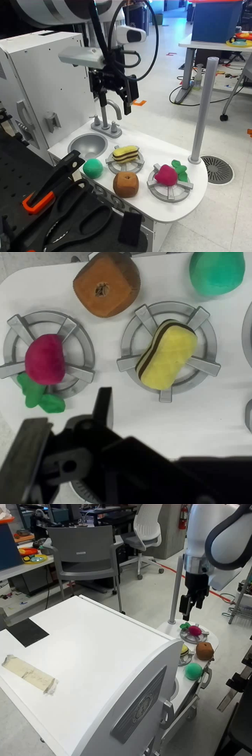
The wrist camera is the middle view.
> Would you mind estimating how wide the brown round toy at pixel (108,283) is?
8.5cm
